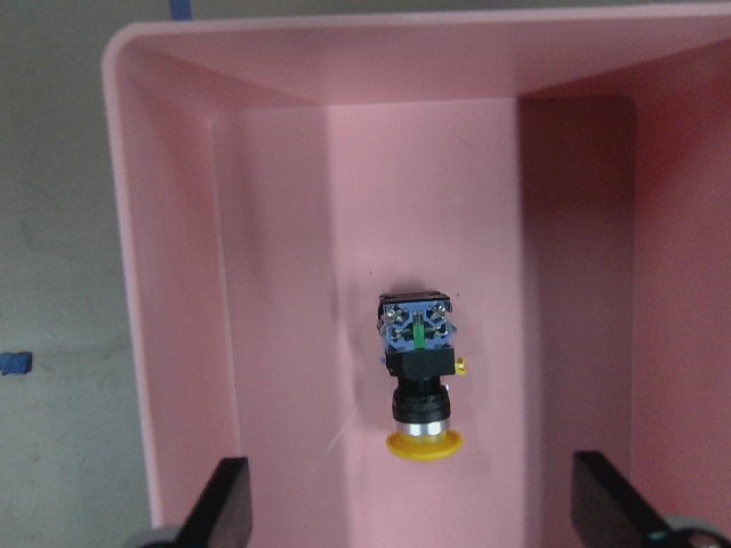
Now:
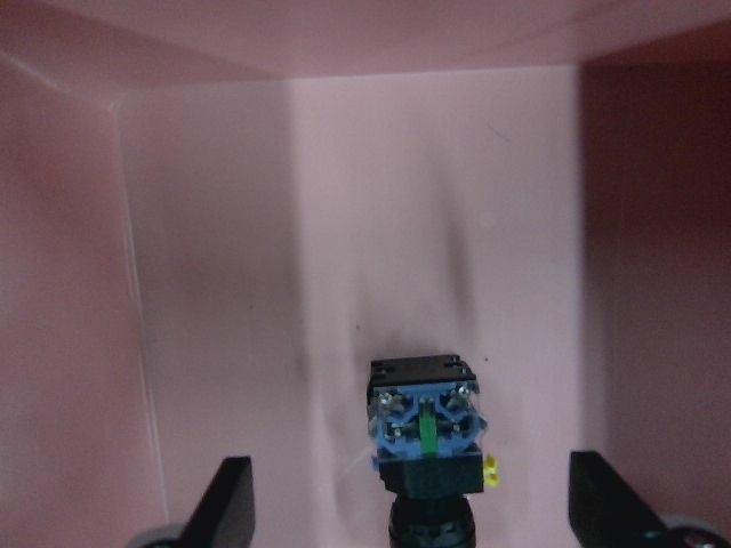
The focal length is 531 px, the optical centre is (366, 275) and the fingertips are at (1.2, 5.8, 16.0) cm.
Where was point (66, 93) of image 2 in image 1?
[187, 114]
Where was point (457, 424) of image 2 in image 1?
[437, 330]
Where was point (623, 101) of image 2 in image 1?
[546, 121]
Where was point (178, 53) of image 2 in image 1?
[254, 88]
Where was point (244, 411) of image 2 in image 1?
[292, 332]
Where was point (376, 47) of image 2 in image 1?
[386, 88]
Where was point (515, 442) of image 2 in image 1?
[477, 351]
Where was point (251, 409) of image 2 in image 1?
[297, 330]
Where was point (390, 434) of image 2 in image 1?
[394, 335]
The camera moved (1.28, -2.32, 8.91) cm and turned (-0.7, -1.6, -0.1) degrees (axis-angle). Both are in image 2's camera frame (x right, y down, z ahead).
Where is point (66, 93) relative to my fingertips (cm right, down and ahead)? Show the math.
Match in image 1: (187, 114)
Lens distortion: small
Corrected for the turn = (187, 114) rotated by (0.7, 1.6, 0.1) degrees = (203, 108)
Disparity in x = 203 - 66 = 137 px
Pixels from centre = 203 - 366 = -163 px
Depth = (focal length * move right - pixels from centre * move ahead) / disparity = (531 * 1.28 - (-163) * 8.91) / 137 = (679.68 - (-1452.33)) / 137 = 2132.01 / 137 = 15.6 cm
Right of the camera = (x - centre x) * depth / focal length = (66 - 366) * 15.6 / 531 = -8.8 cm
Down from the camera = (y - centre y) * depth / focal length = (93 - 275) * 15.6 / 531 = -5.3 cm
Offset = (right, down, depth) - fingertips = (-8.8, -5.3, 15.6) - (1.2, 5.8, 16.0) = (-10.0, -11.1, -0.4) cm
Between the fingers? no
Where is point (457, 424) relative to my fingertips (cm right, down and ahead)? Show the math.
Match in image 1: (437, 330)
Lens distortion: small
Corrected for the turn = (437, 330) rotated by (0.7, 1.6, 0.1) degrees = (452, 324)
Disparity in y = 324 - 424 = -100 px
Pixels from centre = 324 - 275 = 49 px
Depth = (focal length * move down - pixels from centre * move ahead) / disparity = (531 * (-2.32) - 49 * 8.91) / (-100) = (-1231.92 - 436.59) / (-100) = -1668.51 / (-100) = 16.7 cm
Right of the camera = (x - centre x) * depth / focal length = (457 - 366) * 16.7 / 531 = 2.9 cm
Down from the camera = (y - centre y) * depth / focal length = (424 - 275) * 16.7 / 531 = 4.7 cm
Offset = (right, down, depth) - fingertips = (2.9, 4.7, 16.7) - (1.2, 5.8, 16.0) = (1.7, -1.1, 0.7) cm
Between the fingers? maybe
